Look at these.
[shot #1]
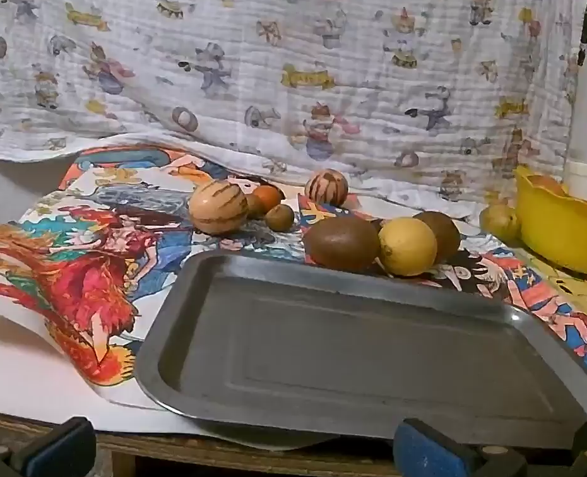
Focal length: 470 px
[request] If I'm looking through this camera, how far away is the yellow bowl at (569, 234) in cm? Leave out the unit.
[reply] 54
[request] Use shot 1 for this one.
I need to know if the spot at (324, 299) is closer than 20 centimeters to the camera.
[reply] Nope
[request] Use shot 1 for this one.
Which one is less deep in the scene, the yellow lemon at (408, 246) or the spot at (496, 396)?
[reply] spot at (496, 396)
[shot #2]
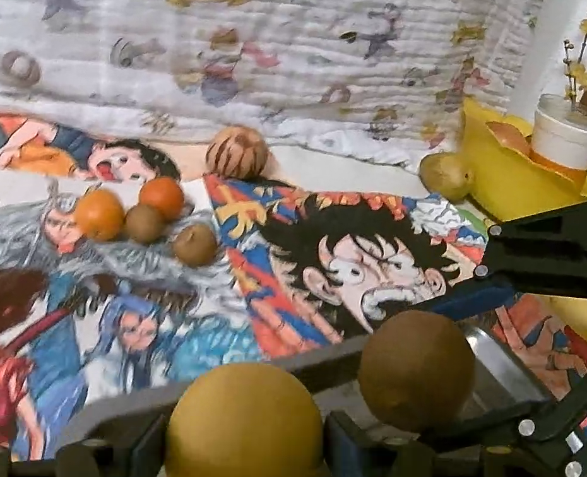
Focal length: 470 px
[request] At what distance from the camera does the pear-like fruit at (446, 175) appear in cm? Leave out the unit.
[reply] 50
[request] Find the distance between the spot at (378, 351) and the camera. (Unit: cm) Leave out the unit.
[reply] 19
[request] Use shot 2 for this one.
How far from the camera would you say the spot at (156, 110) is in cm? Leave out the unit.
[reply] 41
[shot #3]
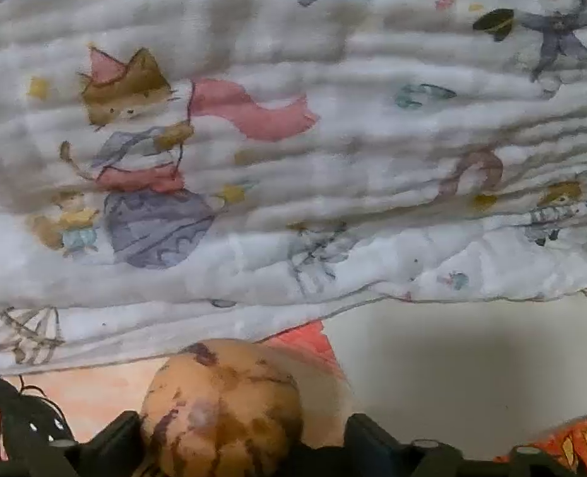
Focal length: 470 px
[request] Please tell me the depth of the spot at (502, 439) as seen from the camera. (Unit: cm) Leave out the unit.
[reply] 17
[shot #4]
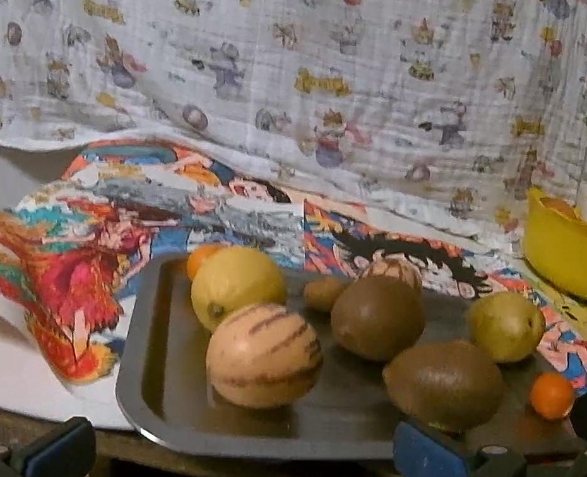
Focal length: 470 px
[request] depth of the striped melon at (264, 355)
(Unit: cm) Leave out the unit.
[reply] 20
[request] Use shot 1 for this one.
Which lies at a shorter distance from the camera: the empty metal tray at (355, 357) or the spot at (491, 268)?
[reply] empty metal tray at (355, 357)
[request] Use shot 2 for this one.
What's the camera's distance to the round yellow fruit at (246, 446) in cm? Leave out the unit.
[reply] 13
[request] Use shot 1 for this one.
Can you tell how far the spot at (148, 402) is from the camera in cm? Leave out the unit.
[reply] 21
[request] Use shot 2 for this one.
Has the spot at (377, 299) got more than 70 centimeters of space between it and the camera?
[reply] Nope
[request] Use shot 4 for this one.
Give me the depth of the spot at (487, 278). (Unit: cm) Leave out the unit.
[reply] 51
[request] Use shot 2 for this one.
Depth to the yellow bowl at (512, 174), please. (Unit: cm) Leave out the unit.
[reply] 47
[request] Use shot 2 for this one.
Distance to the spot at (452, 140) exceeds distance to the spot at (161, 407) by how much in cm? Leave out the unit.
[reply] 41
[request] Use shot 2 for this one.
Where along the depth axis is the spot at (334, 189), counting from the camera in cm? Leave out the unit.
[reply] 46
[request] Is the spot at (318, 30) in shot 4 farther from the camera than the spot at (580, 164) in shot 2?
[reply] Yep
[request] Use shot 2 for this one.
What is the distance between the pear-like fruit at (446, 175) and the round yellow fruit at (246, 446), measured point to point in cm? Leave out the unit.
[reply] 44
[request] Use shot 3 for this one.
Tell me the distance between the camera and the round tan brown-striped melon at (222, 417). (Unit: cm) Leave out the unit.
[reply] 12
